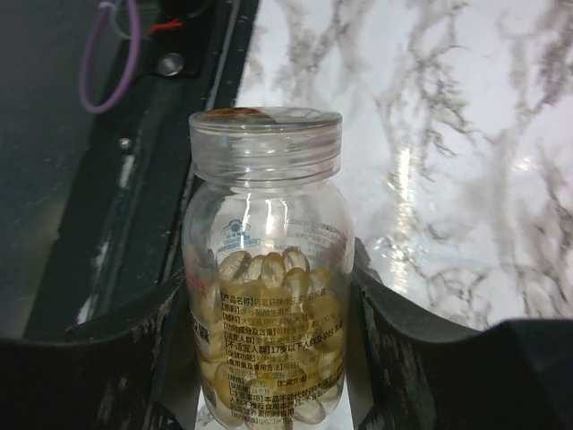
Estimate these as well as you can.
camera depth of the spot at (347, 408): 27.3 centimeters.
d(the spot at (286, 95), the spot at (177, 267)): 20.3 centimeters.
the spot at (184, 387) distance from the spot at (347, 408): 21.1 centimeters.
